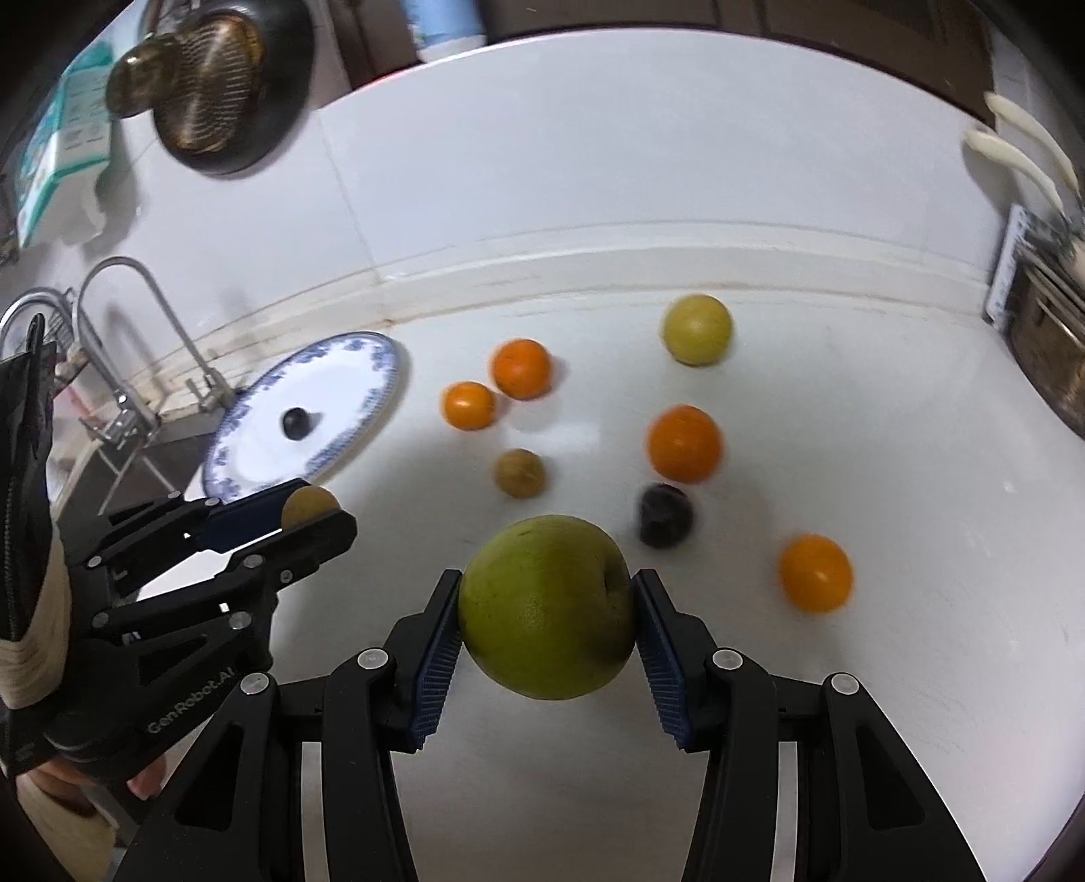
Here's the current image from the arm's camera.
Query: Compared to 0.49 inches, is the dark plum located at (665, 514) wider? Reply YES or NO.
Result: YES
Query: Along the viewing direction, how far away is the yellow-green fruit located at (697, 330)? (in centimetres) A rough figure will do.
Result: ~25 centimetres
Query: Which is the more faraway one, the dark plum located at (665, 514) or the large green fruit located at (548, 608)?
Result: The dark plum
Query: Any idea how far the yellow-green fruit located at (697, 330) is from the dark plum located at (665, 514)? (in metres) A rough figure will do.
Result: ~0.13 metres
